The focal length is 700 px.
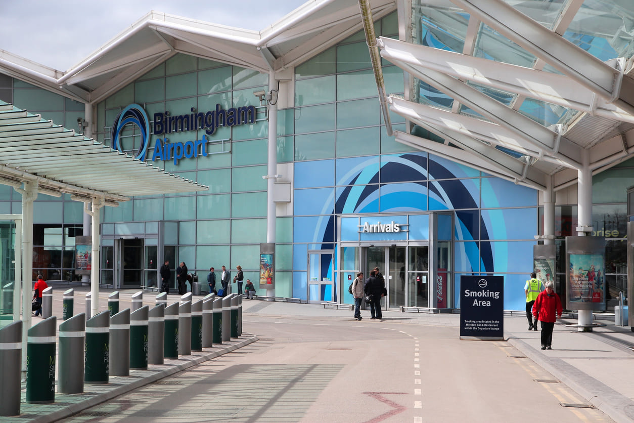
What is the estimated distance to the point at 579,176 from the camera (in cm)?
1983

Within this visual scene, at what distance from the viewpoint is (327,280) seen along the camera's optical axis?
32.2m

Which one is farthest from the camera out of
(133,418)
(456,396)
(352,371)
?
(352,371)

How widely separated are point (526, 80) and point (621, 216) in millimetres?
13057

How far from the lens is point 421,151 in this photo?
98.2 feet

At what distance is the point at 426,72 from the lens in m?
18.8

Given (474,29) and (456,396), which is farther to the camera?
(474,29)

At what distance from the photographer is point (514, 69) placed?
15.2m

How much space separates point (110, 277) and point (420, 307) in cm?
2141

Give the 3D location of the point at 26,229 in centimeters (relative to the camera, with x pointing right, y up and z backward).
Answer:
(-463, -29, -1112)

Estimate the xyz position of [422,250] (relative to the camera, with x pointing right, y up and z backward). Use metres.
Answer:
(4.23, -1.57, -28.00)

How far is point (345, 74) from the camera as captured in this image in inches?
1272

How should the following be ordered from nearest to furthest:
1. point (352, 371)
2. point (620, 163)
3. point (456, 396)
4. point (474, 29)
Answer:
point (456, 396) → point (352, 371) → point (474, 29) → point (620, 163)

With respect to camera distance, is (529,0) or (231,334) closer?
(529,0)

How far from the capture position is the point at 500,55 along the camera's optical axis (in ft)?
51.1

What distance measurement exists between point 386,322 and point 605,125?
410 inches

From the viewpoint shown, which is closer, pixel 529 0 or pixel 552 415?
pixel 552 415

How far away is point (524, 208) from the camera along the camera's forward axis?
2758 cm

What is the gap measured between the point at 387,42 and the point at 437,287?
12299mm

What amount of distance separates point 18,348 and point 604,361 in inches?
427

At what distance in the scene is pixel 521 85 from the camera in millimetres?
14977

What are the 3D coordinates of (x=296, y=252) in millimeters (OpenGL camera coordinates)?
(-1011, -1985, -33594)

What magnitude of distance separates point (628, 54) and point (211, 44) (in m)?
24.9
